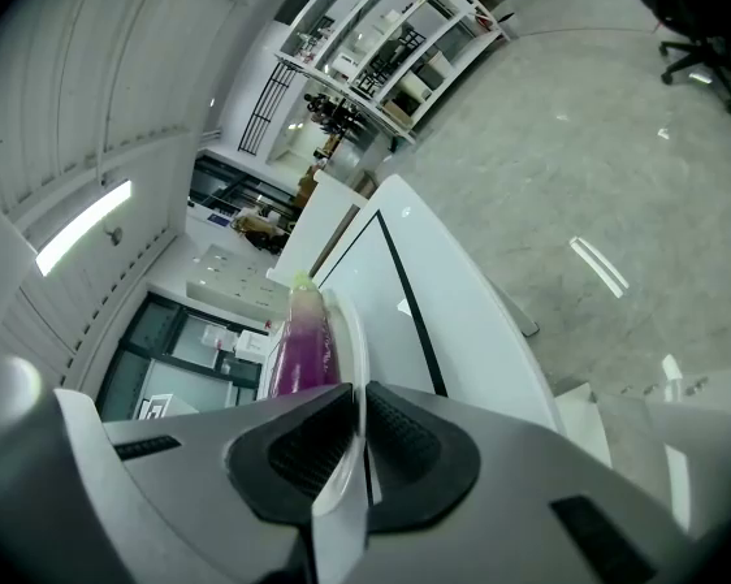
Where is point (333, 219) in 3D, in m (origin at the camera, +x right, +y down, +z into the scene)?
(-0.081, -0.187, 0.480)

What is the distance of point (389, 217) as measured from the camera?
212 millimetres

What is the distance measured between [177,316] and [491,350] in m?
3.488

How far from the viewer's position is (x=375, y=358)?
6.11 inches

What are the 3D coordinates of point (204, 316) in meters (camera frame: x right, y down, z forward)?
(-2.368, 0.374, 2.389)

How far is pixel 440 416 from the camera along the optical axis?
0.069 meters

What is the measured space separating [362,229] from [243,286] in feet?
9.157

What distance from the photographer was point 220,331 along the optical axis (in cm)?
202.8

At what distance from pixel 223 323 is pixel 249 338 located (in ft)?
2.645

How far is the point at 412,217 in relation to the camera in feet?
0.582

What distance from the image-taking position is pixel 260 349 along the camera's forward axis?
217.2cm

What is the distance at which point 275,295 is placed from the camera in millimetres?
2737

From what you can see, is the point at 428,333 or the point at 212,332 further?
the point at 212,332

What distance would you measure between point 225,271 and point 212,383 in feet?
5.115

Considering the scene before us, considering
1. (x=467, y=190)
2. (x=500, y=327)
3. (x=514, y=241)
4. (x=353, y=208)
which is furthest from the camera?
(x=467, y=190)

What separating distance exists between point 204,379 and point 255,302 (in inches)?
50.19

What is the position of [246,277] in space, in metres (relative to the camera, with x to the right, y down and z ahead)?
(-1.735, -0.207, 2.583)

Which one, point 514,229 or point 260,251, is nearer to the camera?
point 514,229

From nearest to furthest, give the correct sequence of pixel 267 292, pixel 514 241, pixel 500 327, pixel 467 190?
pixel 500 327 → pixel 514 241 → pixel 467 190 → pixel 267 292

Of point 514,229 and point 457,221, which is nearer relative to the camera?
point 514,229

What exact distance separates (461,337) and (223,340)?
8.588ft

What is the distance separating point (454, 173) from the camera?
1200 millimetres

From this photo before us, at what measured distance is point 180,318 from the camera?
7.149 feet
